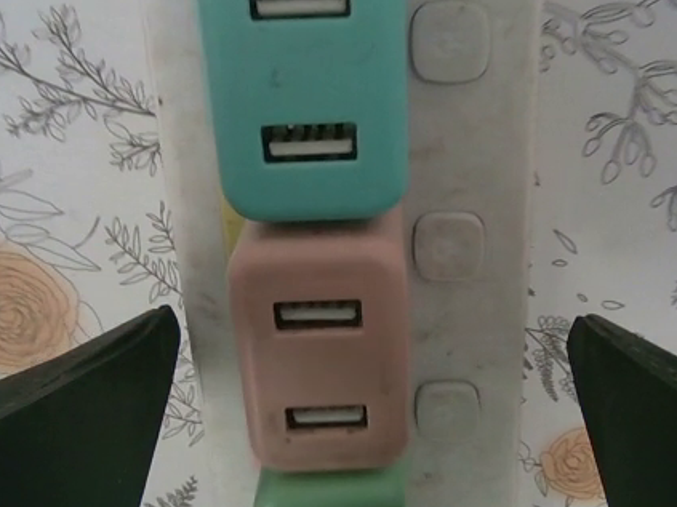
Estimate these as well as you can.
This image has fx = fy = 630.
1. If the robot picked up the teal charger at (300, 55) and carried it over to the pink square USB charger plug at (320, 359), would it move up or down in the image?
Down
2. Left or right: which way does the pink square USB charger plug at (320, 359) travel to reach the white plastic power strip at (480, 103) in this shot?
Right
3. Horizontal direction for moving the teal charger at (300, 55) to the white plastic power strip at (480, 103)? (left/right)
Right
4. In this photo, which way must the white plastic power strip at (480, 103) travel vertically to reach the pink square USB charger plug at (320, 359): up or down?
Down
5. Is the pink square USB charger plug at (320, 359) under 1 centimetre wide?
No
